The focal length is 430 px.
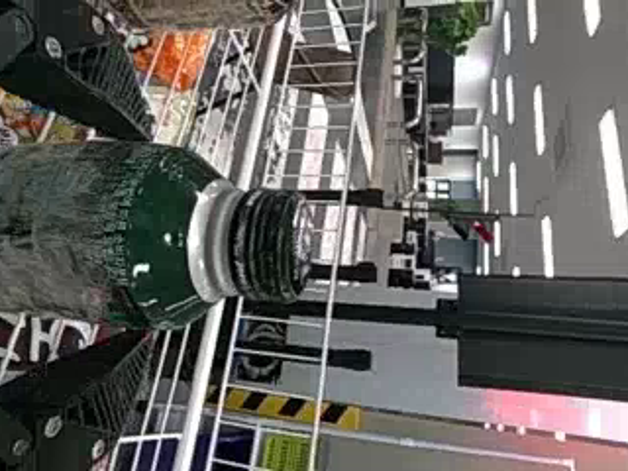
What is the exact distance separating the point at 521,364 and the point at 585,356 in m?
0.169

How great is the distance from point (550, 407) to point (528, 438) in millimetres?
155

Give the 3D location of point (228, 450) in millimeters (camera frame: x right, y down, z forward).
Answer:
(-328, 825, 1629)

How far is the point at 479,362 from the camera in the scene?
3.940 feet

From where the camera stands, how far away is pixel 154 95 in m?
0.452

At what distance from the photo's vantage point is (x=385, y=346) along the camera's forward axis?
6.384 feet

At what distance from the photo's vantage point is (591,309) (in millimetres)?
1177

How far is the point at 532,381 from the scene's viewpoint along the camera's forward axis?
1179mm

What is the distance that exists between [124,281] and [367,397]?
6.265 ft

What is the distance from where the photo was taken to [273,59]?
0.442 meters

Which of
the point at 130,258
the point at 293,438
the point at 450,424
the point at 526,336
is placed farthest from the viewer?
the point at 450,424

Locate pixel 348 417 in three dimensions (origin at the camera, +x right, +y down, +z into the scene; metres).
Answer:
(0.147, 0.780, 1.829)

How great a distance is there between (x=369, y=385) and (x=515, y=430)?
600 millimetres

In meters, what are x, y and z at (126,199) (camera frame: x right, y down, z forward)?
(-0.055, -0.011, 0.124)

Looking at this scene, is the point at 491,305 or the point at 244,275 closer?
the point at 244,275

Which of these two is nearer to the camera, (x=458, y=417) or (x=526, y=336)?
(x=526, y=336)

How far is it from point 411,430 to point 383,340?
1.281 feet

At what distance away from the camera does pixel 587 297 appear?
119.6 centimetres

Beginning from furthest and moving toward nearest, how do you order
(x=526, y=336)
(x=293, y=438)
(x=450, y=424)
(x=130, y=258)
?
(x=450, y=424) → (x=293, y=438) → (x=526, y=336) → (x=130, y=258)

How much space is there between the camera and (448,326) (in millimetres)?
1173

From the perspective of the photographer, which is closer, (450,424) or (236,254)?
(236,254)

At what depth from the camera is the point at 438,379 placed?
72.45 inches
